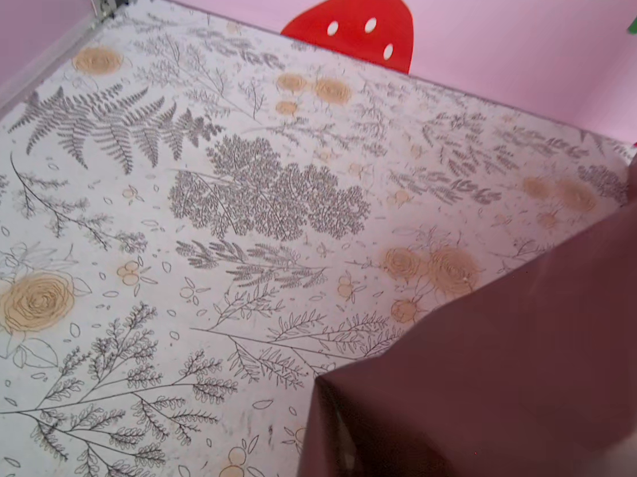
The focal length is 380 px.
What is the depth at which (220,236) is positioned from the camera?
0.958ft

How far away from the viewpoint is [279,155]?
0.348 m

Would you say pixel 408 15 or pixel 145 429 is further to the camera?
pixel 408 15

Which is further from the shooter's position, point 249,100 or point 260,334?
point 249,100

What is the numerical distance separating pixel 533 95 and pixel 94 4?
0.512m

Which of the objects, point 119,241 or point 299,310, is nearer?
point 299,310

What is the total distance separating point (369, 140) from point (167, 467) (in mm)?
293

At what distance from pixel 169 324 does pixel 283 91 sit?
0.247 meters

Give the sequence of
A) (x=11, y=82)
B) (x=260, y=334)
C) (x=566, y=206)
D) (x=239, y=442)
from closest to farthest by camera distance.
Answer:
(x=239, y=442) → (x=260, y=334) → (x=566, y=206) → (x=11, y=82)

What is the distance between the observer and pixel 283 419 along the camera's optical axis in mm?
217

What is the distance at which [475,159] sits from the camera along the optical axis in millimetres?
373

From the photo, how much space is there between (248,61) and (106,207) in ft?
0.689

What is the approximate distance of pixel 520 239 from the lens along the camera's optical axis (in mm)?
316

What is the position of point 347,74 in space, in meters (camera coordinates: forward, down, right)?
(0.433, -0.162, 0.033)

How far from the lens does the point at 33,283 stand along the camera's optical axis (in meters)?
0.259

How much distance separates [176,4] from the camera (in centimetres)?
47.3

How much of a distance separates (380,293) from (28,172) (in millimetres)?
270

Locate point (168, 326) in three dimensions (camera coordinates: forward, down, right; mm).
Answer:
(247, 53, -93)

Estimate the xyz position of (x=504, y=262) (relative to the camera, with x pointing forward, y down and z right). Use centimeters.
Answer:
(30.1, 1.9, 15.3)

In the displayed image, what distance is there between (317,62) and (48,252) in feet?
0.999

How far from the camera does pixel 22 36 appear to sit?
422 millimetres

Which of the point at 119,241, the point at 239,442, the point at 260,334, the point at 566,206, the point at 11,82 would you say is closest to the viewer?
the point at 239,442

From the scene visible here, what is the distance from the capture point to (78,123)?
347 millimetres
